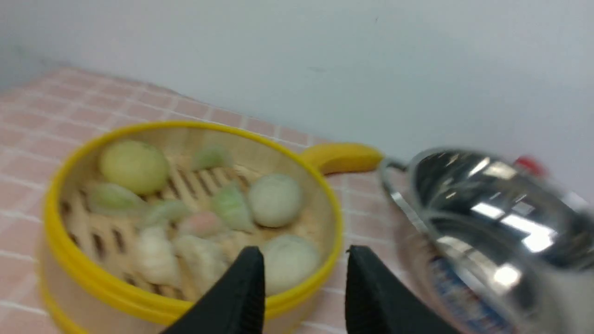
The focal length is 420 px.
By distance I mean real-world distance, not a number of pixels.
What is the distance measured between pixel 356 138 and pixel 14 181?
1.334ft

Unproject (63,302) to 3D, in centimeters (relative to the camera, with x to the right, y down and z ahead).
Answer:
(-13.8, 7.6, 24.5)

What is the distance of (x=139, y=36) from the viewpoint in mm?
544

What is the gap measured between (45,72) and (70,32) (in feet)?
0.24

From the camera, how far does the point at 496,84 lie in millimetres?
542

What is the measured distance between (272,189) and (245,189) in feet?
0.20

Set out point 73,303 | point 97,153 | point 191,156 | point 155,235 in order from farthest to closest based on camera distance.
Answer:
point 191,156, point 97,153, point 155,235, point 73,303

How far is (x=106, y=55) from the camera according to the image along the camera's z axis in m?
0.56

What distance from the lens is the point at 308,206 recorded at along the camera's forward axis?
0.39 meters

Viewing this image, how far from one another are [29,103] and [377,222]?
40.1 centimetres

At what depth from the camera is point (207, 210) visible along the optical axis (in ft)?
1.09

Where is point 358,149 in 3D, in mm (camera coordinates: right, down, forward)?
(75, -28, 529)

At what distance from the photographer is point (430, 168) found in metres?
0.47

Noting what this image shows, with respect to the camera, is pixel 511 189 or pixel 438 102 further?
pixel 438 102

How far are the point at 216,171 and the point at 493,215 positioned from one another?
0.32 meters

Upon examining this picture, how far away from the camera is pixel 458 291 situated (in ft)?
1.12

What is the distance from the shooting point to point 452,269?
13.39 inches

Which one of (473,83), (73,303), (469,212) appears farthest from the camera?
(473,83)

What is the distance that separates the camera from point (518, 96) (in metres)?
0.55

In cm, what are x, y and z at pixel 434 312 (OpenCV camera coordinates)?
(2.6, 2.7, 8.1)

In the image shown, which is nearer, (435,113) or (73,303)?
(73,303)

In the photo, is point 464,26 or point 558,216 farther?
point 464,26

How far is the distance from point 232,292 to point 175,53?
519 mm
